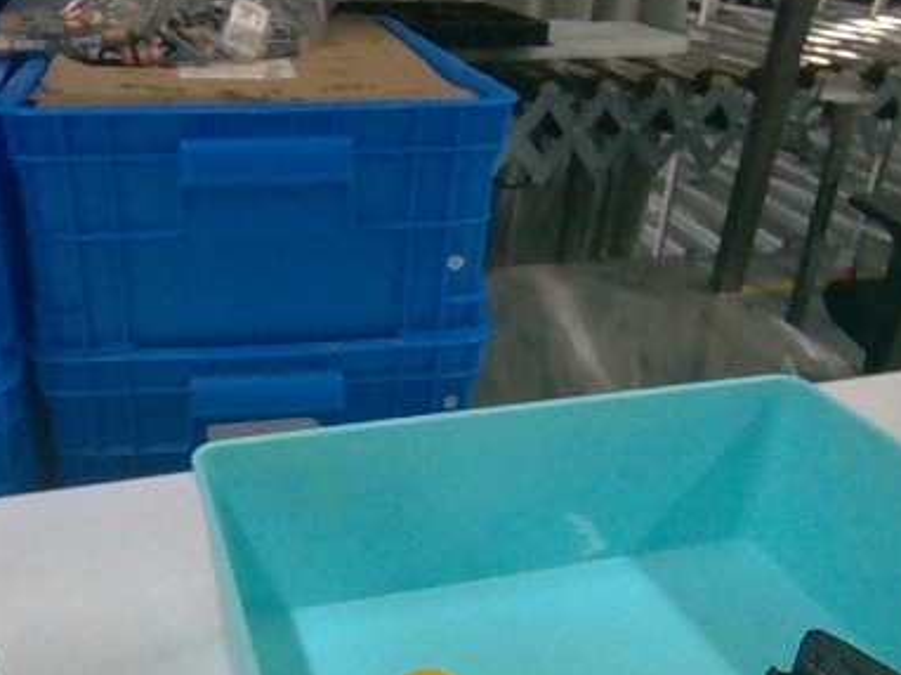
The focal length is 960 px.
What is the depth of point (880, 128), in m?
1.781
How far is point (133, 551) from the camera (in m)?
0.529
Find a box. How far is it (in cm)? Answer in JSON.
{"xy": [130, 416], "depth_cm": 65.5}
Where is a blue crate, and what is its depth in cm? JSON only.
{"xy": [204, 223], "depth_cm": 59.7}
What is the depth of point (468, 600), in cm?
49.0
